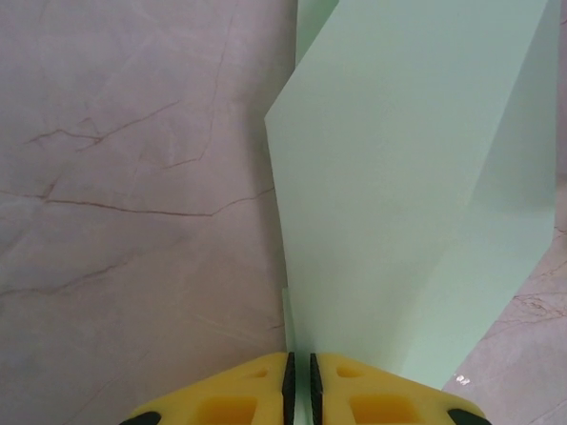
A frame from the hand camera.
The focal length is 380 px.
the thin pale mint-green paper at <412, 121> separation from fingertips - 0.070m
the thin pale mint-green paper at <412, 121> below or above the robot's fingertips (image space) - above
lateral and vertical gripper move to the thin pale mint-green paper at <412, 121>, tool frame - 0.029m right and 0.055m up
